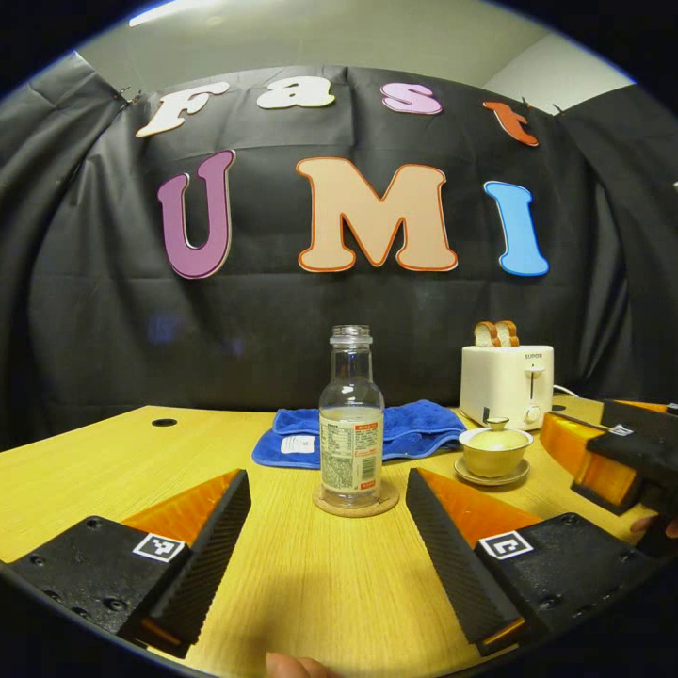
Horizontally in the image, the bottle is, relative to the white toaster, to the left.
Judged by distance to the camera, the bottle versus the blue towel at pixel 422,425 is closer.
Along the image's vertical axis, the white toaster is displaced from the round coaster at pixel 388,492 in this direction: up.
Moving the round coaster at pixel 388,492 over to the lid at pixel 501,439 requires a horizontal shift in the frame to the right.
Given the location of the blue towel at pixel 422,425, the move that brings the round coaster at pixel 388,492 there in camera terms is 8.3 centimetres right, 4.7 centimetres up and 14.9 centimetres forward.
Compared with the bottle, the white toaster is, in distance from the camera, farther.
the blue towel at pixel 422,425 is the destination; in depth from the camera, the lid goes farther
